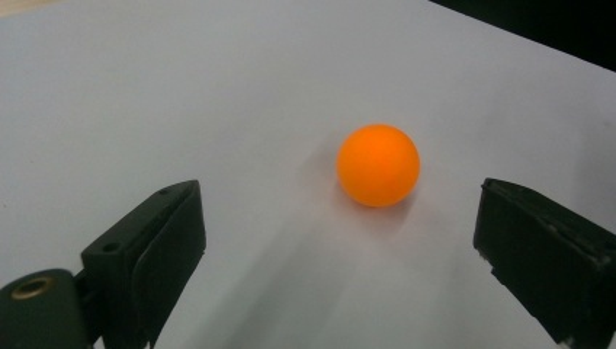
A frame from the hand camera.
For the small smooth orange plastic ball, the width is 3.7 cm.
